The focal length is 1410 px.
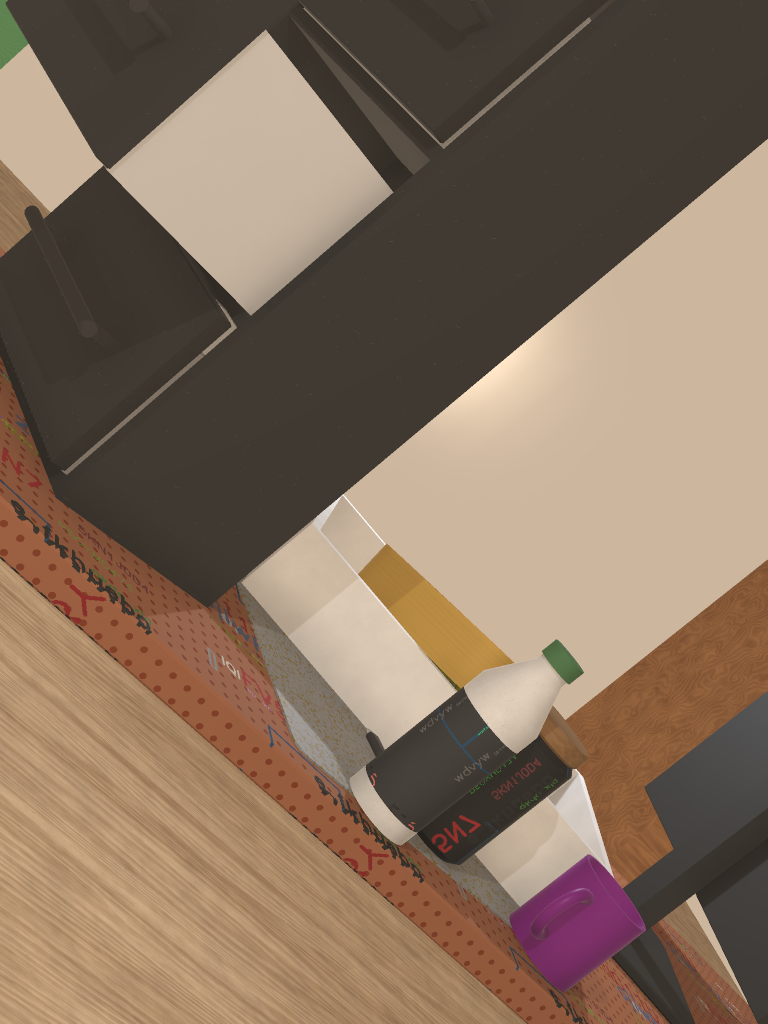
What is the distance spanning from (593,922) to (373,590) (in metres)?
0.340

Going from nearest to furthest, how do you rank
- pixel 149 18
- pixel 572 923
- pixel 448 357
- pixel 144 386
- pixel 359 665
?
pixel 149 18, pixel 144 386, pixel 448 357, pixel 572 923, pixel 359 665

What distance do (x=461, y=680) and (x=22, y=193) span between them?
14.447ft

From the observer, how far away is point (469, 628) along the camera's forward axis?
3.859 ft

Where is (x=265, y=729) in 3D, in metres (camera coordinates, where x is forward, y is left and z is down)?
(0.922, 0.077, 0.142)

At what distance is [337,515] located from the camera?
137.5 centimetres

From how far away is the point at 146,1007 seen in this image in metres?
1.852

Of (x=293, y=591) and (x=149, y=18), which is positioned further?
(x=293, y=591)

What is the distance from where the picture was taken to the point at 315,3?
100.1 centimetres

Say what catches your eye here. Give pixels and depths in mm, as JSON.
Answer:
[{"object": "tray", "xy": [431, 619], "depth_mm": 1196}, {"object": "mug", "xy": [576, 923], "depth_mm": 1065}]

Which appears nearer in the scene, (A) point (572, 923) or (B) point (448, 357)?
(B) point (448, 357)

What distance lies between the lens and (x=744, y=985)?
1.220 meters

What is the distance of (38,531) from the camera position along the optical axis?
0.824m

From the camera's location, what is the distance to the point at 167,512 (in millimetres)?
936

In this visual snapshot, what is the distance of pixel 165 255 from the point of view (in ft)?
3.091

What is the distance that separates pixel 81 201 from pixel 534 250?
34.4cm

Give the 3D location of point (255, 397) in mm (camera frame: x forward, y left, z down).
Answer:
(907, 83, -74)

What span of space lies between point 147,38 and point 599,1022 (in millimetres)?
804
